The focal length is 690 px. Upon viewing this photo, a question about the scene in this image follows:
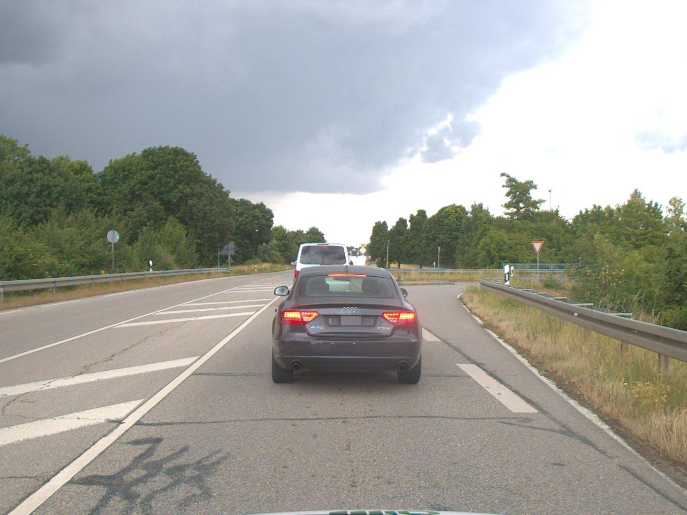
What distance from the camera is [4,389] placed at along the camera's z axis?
789 cm

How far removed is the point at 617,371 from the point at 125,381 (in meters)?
5.95

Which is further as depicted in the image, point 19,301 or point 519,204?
point 519,204

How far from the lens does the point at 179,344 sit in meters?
12.2

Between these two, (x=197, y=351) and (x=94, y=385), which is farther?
(x=197, y=351)

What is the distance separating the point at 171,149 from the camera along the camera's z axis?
69.1m

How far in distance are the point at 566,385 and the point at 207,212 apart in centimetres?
5947

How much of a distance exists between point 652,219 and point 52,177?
6278 cm

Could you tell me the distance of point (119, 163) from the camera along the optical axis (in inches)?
2822

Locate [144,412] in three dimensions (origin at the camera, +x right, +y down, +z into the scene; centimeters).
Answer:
(-193, 144, 676)

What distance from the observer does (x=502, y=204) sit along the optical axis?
72384mm

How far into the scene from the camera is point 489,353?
11167 millimetres

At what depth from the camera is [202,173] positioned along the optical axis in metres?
72.1

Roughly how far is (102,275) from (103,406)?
971 inches

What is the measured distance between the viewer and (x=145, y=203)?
67.1 m

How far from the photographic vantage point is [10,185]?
57.1 metres

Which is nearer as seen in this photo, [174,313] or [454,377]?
[454,377]

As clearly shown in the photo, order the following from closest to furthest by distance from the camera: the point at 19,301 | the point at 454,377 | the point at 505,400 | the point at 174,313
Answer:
the point at 505,400 → the point at 454,377 → the point at 174,313 → the point at 19,301

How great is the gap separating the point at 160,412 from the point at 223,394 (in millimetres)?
1055

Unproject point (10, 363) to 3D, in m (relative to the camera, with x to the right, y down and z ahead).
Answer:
(-4.70, 1.42, 9.83)

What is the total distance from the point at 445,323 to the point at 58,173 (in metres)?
53.3

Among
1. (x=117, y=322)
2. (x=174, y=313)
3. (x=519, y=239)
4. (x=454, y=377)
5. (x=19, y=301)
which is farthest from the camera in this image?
(x=519, y=239)

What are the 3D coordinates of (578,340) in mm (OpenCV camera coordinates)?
(3786, 1275, 11171)
